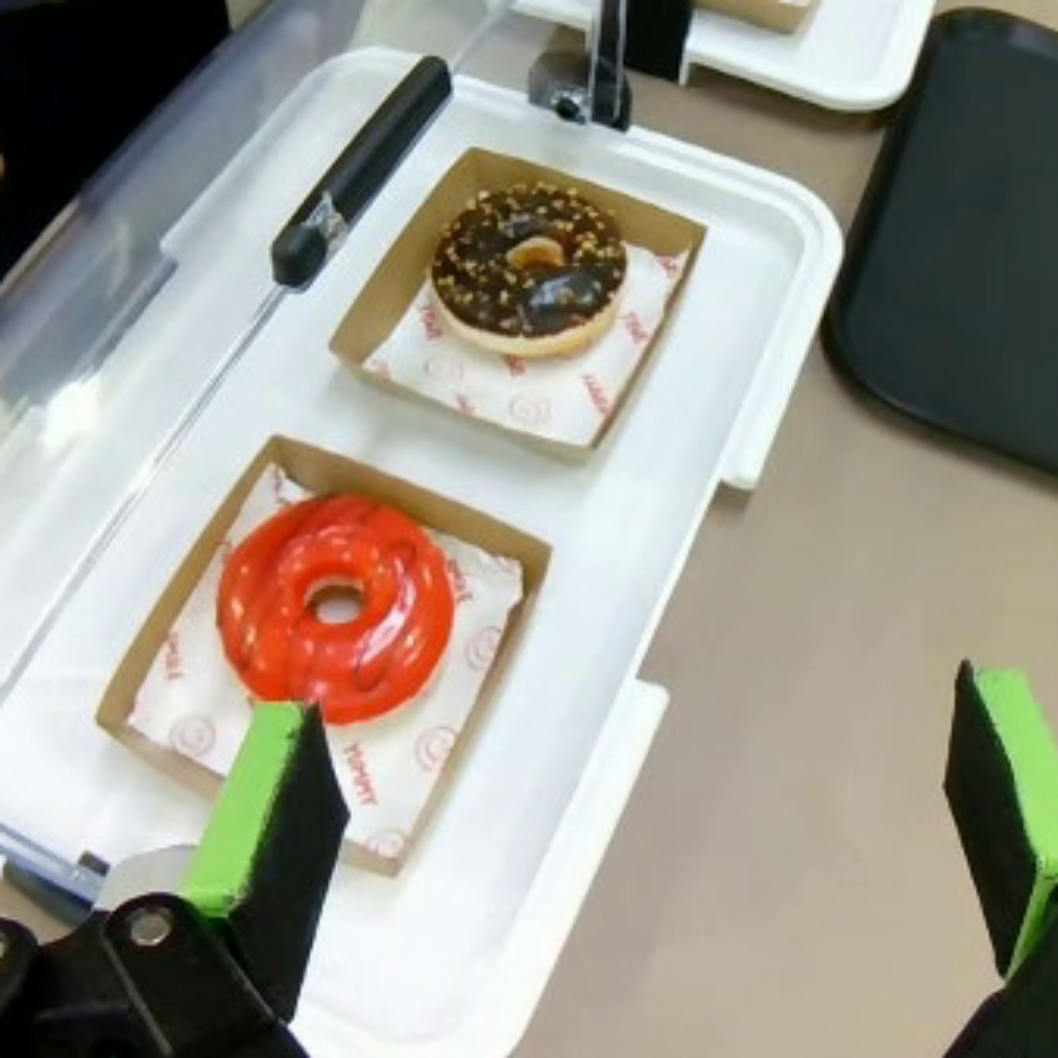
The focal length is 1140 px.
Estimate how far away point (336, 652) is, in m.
0.420
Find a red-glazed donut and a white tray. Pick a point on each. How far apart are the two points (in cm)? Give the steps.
Red-glazed donut: pixel (361, 665), depth ≈ 42.0 cm
White tray: pixel (849, 57), depth ≈ 66.7 cm
Difference across the image ≈ 39.9 cm
Depth difference = 66.7 - 42.0 = 24.7 cm
Straight-line distance = sqrt(difference across the image^2 + depth difference^2) = sqrt(39.9^2 + 24.7^2) = 46.9 cm
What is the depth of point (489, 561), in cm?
46.9
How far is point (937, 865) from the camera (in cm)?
40.8
